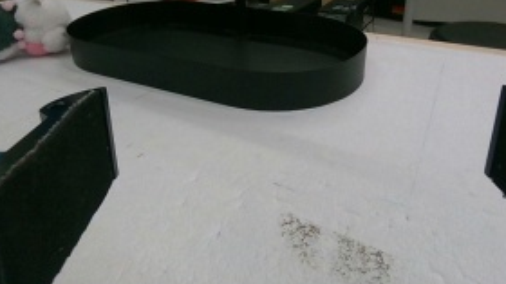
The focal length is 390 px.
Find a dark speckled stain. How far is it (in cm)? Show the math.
Position in the image: (326, 250)
Opposite edges: (282, 232), (389, 279)
Span in pixels = sqrt((389 - 282)**2 + (279 - 232)**2) = 117 px
True span ~ 4.8 cm
Distance = focal length * true span / span in pixels = 390 * 4.8 / 117 = 16.0 cm
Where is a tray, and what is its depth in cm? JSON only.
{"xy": [257, 58], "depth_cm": 37.2}
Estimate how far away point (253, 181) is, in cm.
20.9
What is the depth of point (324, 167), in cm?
21.9
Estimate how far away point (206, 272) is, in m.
0.158
